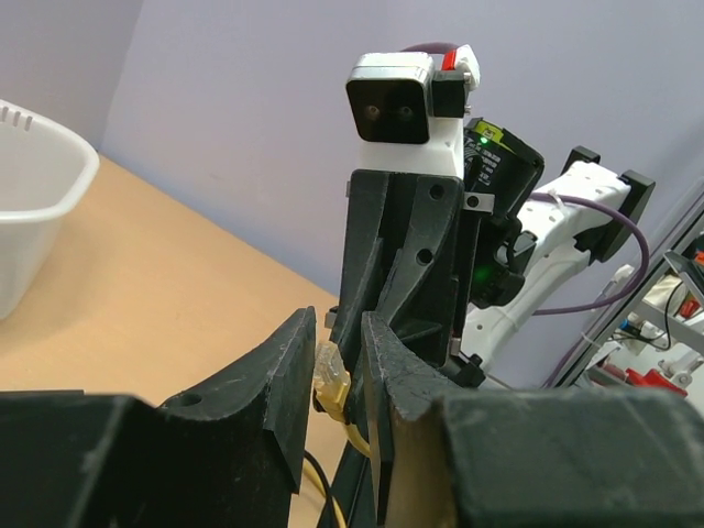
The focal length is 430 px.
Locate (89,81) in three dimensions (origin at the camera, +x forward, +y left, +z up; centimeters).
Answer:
(78.7, 49.1, 34.8)

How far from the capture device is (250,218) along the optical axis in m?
0.870

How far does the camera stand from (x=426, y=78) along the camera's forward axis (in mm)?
202

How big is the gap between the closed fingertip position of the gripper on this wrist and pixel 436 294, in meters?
0.083

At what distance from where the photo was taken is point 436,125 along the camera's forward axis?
0.734 feet

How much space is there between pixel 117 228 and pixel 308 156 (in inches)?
13.86

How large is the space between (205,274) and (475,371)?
42.8 centimetres

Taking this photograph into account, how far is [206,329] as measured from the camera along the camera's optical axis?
1.843 feet

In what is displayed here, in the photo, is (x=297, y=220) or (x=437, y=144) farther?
(x=297, y=220)

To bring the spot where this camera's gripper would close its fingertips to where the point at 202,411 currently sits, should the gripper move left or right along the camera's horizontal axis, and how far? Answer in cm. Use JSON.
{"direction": "left", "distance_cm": 1.7}

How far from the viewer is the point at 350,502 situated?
1.459 feet

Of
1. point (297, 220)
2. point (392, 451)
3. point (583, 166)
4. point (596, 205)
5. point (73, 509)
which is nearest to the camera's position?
point (73, 509)

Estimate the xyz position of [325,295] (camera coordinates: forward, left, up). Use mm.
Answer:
(826, 57, -48)

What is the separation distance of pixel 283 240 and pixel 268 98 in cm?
26.9

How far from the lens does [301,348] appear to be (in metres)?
0.129

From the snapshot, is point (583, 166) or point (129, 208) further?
point (129, 208)

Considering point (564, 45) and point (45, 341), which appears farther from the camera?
point (564, 45)

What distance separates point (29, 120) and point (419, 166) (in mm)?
506

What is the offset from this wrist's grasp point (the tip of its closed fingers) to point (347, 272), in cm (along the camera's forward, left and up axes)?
(5.7, -0.2, 1.5)

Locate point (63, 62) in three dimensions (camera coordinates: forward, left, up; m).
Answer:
(0.716, 0.491, 0.350)

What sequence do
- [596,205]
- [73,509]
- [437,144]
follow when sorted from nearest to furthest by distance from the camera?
1. [73,509]
2. [437,144]
3. [596,205]

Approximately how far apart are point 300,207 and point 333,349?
704 millimetres

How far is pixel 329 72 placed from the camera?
2.506ft

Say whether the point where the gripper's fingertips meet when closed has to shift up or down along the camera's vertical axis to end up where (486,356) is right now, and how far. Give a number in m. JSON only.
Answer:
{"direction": "down", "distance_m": 0.086}

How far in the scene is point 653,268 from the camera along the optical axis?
69.0 centimetres

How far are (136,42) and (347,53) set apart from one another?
418 millimetres

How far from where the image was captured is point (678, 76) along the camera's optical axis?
658 mm
